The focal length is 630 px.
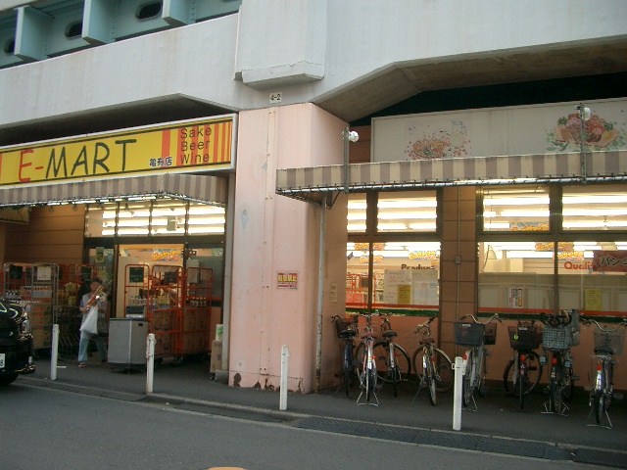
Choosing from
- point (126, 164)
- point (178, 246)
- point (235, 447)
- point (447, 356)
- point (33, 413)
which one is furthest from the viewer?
point (178, 246)

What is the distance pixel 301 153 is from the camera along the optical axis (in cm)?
1098

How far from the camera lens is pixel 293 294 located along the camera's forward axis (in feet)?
35.4

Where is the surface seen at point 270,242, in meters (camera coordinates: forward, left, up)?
(11.13, 0.76, -0.13)

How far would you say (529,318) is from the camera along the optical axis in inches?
447

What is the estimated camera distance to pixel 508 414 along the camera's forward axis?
30.8ft

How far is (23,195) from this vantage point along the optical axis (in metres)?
13.2

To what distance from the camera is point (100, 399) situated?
1008 centimetres

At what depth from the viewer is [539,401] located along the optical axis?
10406 millimetres

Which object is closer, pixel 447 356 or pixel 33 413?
pixel 33 413

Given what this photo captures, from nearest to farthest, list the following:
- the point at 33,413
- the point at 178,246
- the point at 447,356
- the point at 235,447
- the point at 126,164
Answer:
the point at 235,447
the point at 33,413
the point at 447,356
the point at 126,164
the point at 178,246

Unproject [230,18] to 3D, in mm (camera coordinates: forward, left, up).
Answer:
(12039, 1591, 4171)

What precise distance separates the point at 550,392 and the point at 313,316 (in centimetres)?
397

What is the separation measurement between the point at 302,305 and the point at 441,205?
140 inches

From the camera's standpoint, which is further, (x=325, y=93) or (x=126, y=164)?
(x=126, y=164)

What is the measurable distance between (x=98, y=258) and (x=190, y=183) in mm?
6772

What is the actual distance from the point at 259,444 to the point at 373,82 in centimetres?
640

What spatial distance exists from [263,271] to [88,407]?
11.8 feet

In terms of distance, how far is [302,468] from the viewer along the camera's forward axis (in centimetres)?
657

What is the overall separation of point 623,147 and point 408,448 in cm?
596

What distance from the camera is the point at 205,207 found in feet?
48.8

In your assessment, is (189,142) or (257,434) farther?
(189,142)

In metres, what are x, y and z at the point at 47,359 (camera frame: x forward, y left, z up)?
(14.23, 6.04, -2.84)
